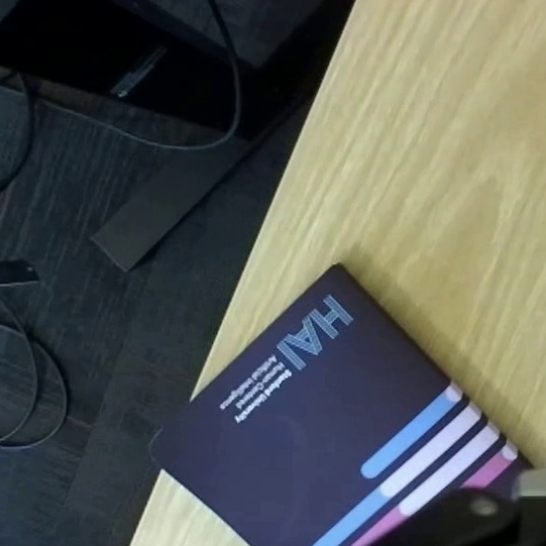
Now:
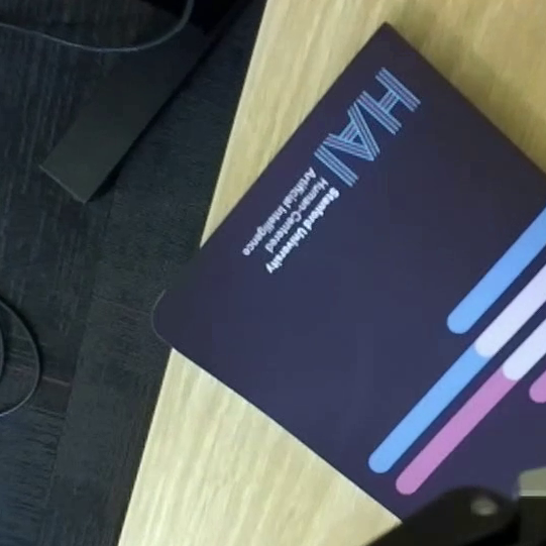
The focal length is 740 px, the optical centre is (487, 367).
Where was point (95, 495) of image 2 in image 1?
[99, 528]
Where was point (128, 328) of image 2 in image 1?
[149, 381]
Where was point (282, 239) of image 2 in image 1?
[248, 400]
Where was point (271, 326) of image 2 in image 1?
[235, 460]
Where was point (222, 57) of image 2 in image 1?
[261, 157]
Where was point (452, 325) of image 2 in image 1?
[364, 472]
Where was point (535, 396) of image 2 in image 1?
hidden
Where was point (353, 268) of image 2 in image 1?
[297, 426]
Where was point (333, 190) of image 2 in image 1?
[287, 371]
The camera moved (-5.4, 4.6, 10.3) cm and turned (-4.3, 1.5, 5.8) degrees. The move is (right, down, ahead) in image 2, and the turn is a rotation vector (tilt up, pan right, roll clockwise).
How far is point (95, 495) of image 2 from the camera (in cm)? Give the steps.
Same point in image 1: (99, 528)
Lens distortion: small
Corrected for the turn = (99, 528) rotated by (4.3, -1.5, -5.8) degrees = (96, 512)
Shift in y = 512 - 495 = 17 px
Pixels from centre = 512 - 367 = 145 px
Depth = (focal length * move down - pixels from centre * move ahead) / shift = (740 * 4.6 - 145 * 10.3) / 17 = (3404 - 1493.5) / 17 = 1910.5 / 17 = 112.4 cm
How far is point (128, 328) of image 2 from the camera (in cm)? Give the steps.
Same point in image 1: (149, 381)
Lens distortion: small
Corrected for the turn = (149, 381) rotated by (4.3, -1.5, -5.8) degrees = (126, 361)
Shift in y = 361 - 328 = 33 px
Pixels from centre = 361 - 367 = -6 px
Depth = (focal length * move down - pixels from centre * move ahead) / shift = (740 * 4.6 - (-6) * 10.3) / 33 = (3404 - (-61.8)) / 33 = 3465.8 / 33 = 105.0 cm
